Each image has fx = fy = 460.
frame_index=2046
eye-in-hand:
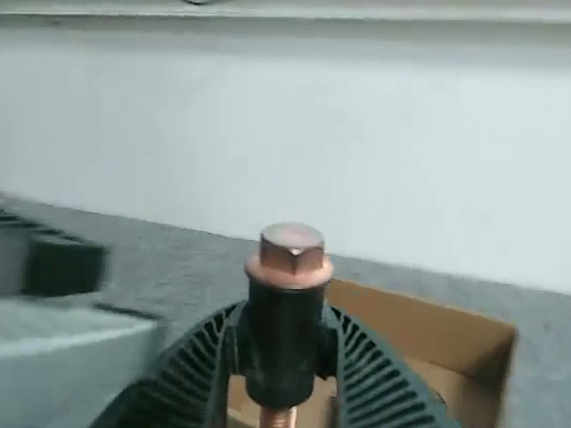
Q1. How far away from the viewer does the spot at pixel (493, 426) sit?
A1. Roughly 10.0 inches from the viewpoint.

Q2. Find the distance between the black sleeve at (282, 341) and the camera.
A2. 4.3 inches.

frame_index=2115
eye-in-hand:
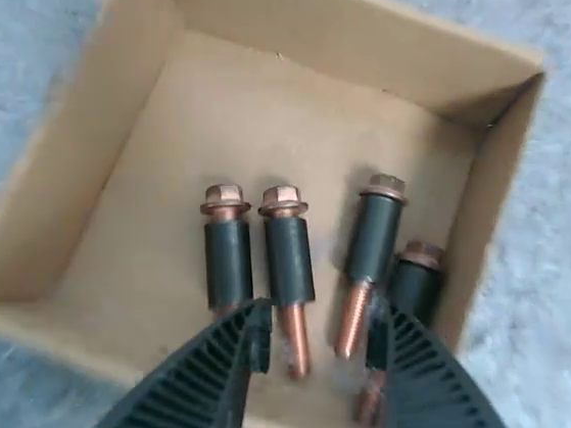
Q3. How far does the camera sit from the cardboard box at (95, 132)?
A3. 7.3 inches.

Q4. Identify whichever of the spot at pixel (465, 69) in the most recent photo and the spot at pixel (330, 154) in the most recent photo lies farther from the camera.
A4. That would be the spot at pixel (330, 154) in the most recent photo.

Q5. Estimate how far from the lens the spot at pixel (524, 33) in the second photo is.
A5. The depth is 8.3 inches.

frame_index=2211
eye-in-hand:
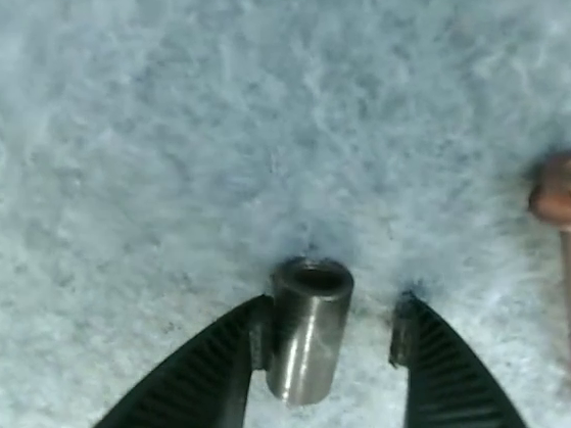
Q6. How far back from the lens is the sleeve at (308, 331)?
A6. About 4.8 inches.

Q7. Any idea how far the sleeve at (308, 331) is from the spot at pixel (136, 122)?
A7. Around 3.0 inches.

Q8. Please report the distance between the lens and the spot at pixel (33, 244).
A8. Roughly 6.1 inches from the viewpoint.

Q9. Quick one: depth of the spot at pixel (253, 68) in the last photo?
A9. 5.0 inches.

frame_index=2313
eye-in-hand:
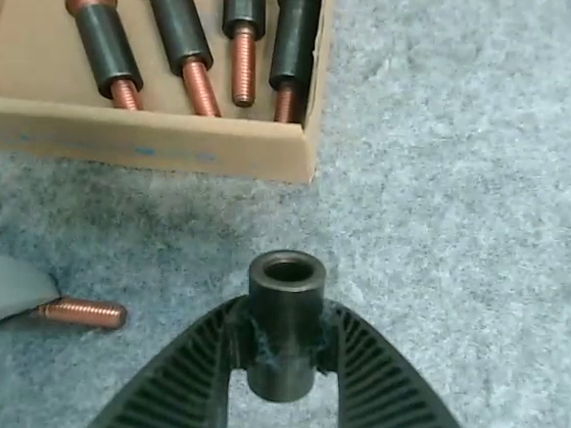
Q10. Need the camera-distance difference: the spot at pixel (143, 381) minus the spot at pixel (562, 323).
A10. Depth difference is -3.0 inches.

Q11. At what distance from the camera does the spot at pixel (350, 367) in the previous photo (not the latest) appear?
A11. Estimated at 6.4 inches.

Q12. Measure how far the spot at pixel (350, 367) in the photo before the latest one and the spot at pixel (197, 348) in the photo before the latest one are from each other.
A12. Estimated: 3.0 inches.

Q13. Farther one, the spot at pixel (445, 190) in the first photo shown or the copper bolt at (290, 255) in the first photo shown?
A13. The spot at pixel (445, 190) in the first photo shown is the more distant one.

